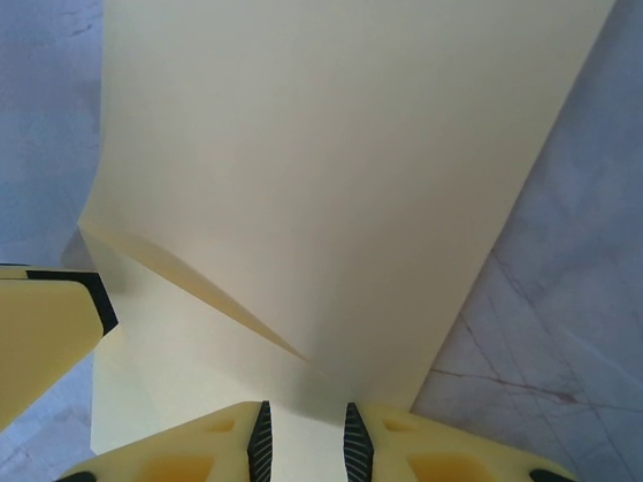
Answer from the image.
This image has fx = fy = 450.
How much larger is the depth of the spot at (224, 400) than that of the spot at (469, 185)? Write numbers in words.

forty-five millimetres

Which one is closer to the lens, the spot at (106, 436) or the spot at (262, 213), in this image?

the spot at (262, 213)

Give an estimate of the distance between the spot at (106, 436) and the spot at (204, 115). Write numbers in words.

one hundred twenty-seven millimetres

Quick one: depth of the spot at (253, 438)? Write numbers in words.

seventy-one millimetres

How far off is the spot at (204, 115) from whoever took this picture? Write numbers in words.

ninety-four millimetres

Estimate the camera's range to the spot at (270, 322). Write numbers in words.

ninety-nine millimetres

